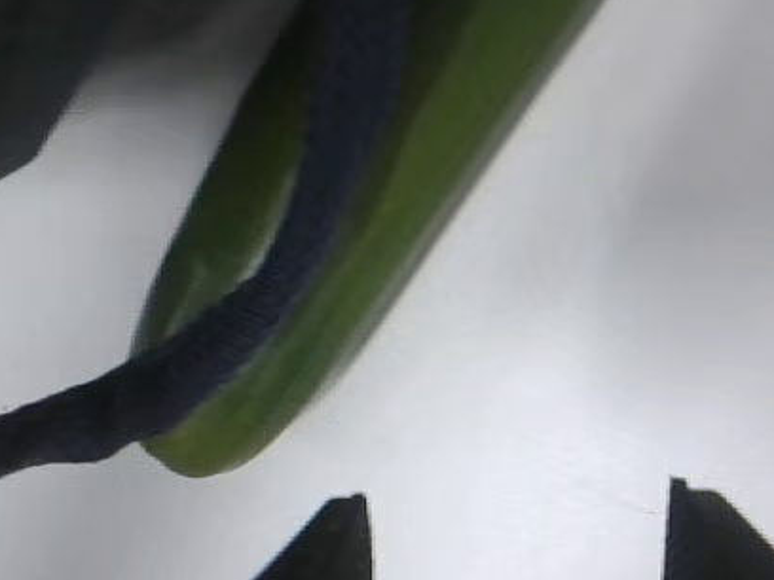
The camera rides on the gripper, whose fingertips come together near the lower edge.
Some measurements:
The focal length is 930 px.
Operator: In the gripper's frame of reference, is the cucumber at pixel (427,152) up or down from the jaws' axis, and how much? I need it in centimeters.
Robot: 4cm up.
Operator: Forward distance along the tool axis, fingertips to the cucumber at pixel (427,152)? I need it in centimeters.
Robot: 8cm.
